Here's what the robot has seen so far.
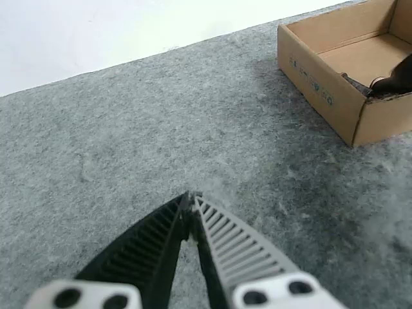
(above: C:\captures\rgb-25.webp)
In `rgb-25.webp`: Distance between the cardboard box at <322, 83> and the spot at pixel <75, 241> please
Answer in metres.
I'd say 0.26 metres.
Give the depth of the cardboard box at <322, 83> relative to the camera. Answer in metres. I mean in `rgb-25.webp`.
That's 0.28 metres.
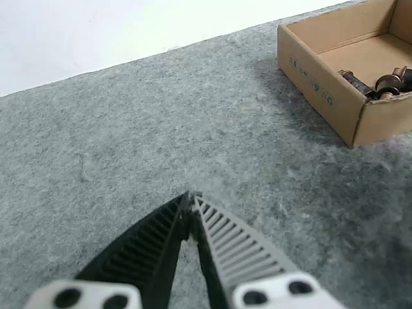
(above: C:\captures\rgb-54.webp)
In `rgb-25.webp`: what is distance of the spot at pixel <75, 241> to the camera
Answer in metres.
0.23 metres from the camera.
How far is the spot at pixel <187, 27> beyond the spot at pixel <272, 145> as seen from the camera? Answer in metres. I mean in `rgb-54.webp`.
by 0.18 metres
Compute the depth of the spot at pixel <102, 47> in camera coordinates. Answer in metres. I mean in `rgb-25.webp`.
The spot at pixel <102, 47> sits about 0.44 metres away.
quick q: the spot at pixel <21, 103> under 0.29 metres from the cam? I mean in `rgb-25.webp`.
no
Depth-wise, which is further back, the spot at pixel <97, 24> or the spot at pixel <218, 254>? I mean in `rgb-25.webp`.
It's the spot at pixel <97, 24>.
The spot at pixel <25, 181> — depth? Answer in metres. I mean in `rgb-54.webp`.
Its depth is about 0.29 metres.
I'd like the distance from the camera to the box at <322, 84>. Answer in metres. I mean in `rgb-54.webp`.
Depth: 0.27 metres.
